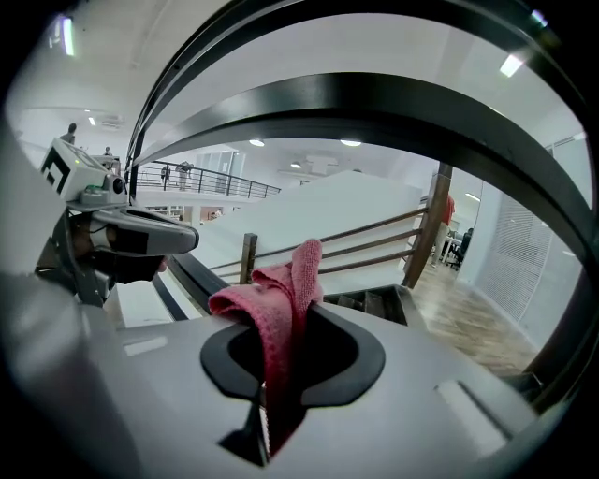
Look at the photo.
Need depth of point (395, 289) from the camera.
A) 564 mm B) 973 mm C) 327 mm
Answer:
B
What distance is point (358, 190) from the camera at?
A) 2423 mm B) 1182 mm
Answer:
B
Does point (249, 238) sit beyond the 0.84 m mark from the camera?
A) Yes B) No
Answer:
A
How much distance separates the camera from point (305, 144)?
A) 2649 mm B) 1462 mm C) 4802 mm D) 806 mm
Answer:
C
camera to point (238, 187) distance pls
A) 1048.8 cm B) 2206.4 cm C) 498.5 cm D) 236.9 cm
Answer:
C
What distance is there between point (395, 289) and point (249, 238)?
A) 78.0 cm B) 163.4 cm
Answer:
B
